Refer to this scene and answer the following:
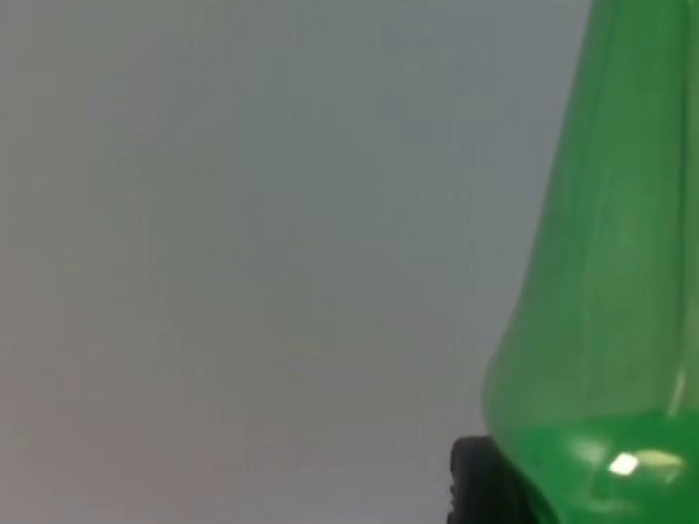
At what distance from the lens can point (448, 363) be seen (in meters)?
0.317

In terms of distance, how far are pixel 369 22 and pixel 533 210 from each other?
0.086 m

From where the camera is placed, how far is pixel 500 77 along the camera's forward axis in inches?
11.37

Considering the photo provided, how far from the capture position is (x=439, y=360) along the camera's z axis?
1.035 ft

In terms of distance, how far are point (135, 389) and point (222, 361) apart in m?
0.029

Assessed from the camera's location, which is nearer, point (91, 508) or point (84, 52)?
point (84, 52)

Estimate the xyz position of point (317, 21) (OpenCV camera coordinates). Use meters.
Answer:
(-0.009, -0.072, 0.270)

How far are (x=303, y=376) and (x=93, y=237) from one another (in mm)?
84

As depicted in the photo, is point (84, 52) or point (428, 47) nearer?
point (84, 52)

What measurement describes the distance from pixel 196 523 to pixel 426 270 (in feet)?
0.385

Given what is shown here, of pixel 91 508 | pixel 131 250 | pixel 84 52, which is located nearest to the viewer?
pixel 84 52

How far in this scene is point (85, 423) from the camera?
29.0cm

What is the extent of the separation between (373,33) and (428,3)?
0.019 metres

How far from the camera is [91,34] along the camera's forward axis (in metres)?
0.255

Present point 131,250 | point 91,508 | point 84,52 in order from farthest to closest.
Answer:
1. point 91,508
2. point 131,250
3. point 84,52

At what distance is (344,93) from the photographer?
0.278 meters

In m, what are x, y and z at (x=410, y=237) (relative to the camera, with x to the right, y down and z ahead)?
(0.020, -0.008, 0.298)

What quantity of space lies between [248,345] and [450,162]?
0.089 metres

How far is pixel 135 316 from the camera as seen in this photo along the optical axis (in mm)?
284

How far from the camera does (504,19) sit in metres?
0.284

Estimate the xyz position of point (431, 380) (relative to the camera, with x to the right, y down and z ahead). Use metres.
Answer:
(0.029, 0.042, 0.317)

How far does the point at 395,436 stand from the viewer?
320mm
